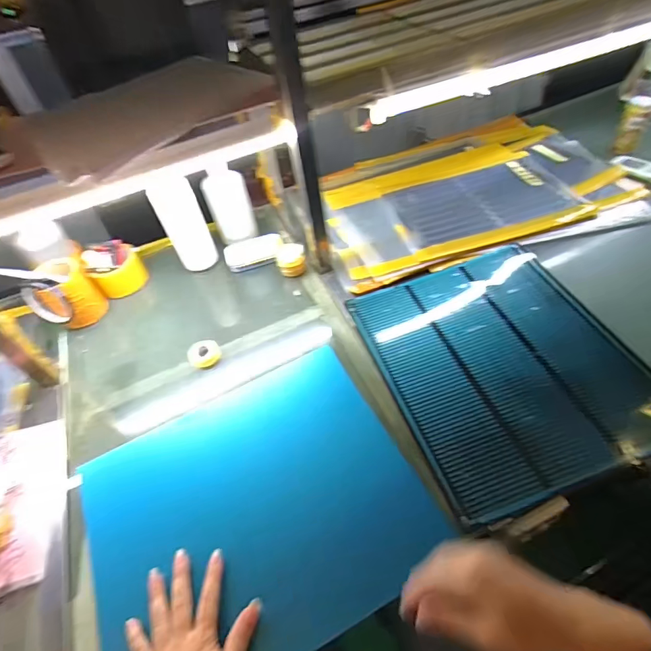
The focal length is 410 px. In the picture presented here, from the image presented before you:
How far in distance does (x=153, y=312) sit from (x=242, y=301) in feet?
0.599

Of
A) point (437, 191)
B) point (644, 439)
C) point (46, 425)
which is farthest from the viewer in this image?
point (437, 191)

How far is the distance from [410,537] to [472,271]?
1.507ft

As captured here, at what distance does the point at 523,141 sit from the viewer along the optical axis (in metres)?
0.939

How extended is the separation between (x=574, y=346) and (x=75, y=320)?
0.822 m

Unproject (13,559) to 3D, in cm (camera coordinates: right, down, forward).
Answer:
(-38.2, 28.7, 50.7)

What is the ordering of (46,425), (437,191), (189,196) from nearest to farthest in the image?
(46,425)
(189,196)
(437,191)

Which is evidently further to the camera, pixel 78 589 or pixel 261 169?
pixel 261 169

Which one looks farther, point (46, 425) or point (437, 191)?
point (437, 191)

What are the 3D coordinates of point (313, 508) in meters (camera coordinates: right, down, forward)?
(-0.016, 0.235, 0.531)

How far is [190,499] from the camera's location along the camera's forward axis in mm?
543

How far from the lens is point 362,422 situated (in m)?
0.572

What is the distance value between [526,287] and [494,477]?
1.120 ft

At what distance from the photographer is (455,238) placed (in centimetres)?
76.5

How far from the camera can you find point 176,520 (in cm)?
52.6

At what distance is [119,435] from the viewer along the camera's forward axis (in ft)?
2.048

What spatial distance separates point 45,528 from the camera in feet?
1.737

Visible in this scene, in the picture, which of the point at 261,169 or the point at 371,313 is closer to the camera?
the point at 371,313

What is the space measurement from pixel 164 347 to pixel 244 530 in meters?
0.337

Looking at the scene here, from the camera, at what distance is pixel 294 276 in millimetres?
776

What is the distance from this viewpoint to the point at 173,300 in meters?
0.854

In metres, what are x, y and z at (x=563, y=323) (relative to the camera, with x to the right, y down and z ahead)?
(0.365, -0.004, 0.634)

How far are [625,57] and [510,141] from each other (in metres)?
0.284
